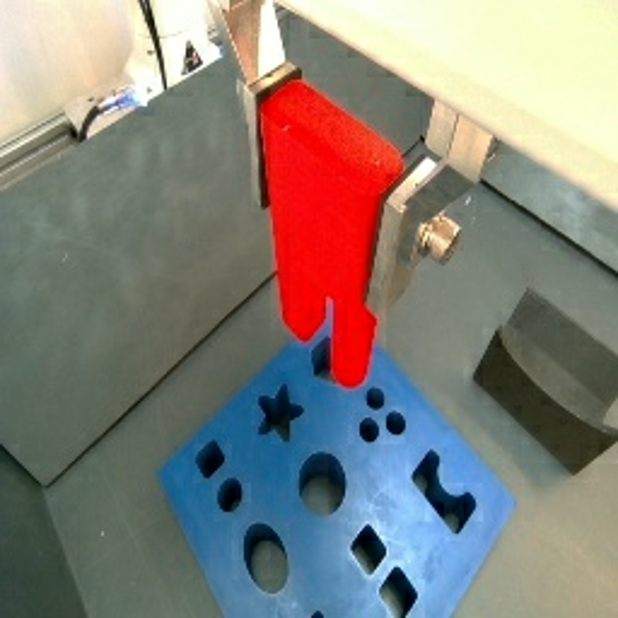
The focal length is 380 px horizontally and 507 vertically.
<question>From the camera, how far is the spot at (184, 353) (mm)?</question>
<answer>454 mm</answer>
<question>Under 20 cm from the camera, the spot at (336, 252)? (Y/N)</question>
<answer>Y</answer>
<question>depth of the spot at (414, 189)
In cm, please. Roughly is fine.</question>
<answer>11 cm</answer>
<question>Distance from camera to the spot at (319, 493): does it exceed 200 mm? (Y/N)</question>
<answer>Y</answer>
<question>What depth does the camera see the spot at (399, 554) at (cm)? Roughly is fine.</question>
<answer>31 cm</answer>
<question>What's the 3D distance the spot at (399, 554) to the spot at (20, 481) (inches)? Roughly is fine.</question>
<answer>14 in</answer>
